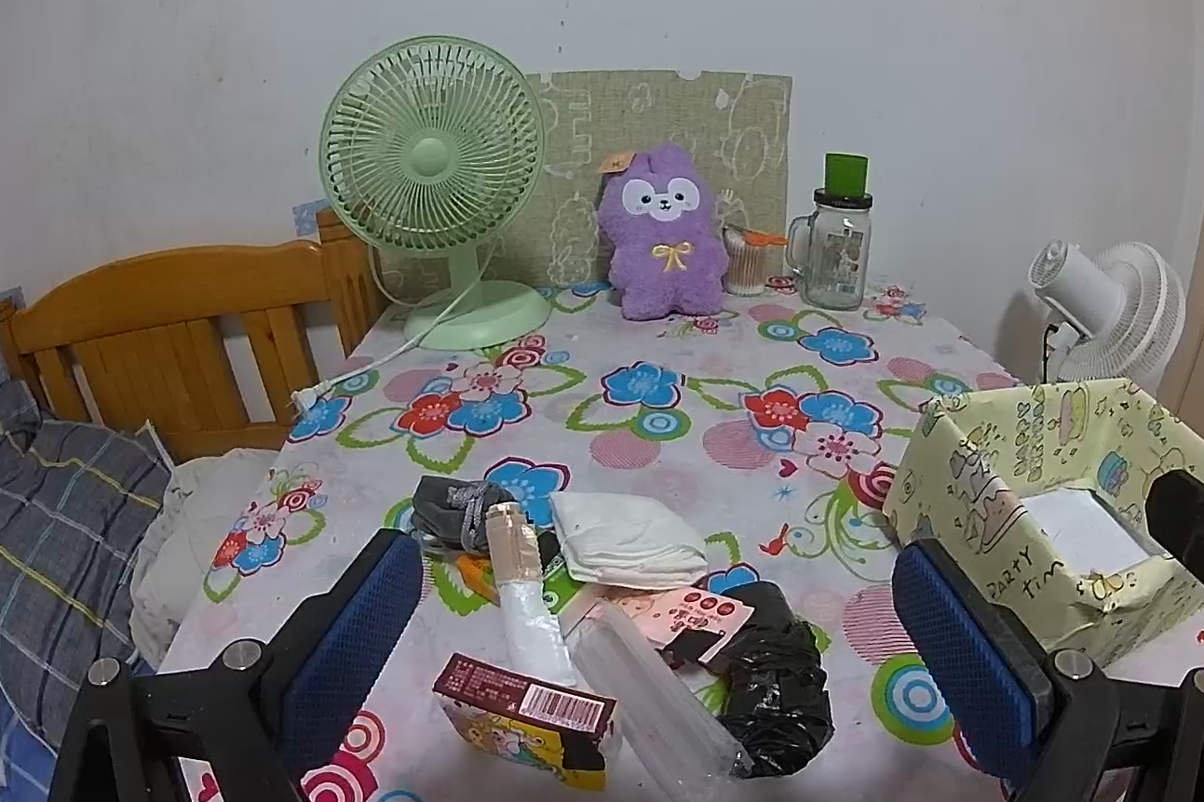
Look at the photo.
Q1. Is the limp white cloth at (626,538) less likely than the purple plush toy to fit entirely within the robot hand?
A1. no

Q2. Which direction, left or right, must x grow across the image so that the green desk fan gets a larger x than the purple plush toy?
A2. left

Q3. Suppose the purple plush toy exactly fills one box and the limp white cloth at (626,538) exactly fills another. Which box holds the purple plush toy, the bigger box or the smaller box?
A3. the bigger box

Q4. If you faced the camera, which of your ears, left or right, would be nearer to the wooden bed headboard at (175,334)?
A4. right

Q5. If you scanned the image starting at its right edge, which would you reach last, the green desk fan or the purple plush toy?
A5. the green desk fan

